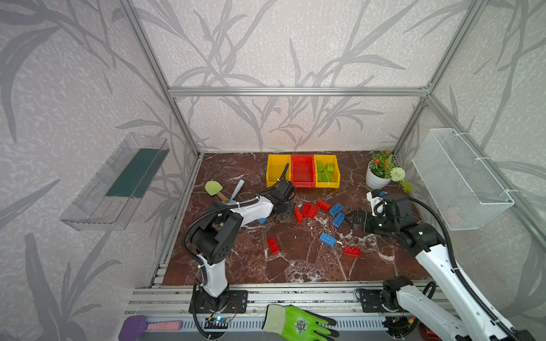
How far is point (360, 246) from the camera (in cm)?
88.3
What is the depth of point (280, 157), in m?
1.111
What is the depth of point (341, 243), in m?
0.889
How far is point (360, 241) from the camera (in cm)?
89.7
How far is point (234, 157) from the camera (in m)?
1.215
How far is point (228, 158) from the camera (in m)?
1.207
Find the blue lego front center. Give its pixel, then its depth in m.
(327, 239), 0.886 m
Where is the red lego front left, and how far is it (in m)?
(272, 242), 0.873 m
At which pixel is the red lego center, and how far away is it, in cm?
(309, 210), 96.8 cm
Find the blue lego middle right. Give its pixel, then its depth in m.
(338, 221), 0.934 m
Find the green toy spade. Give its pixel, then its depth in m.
(212, 187), 1.072 m
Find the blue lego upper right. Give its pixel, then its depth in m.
(333, 210), 0.966 m
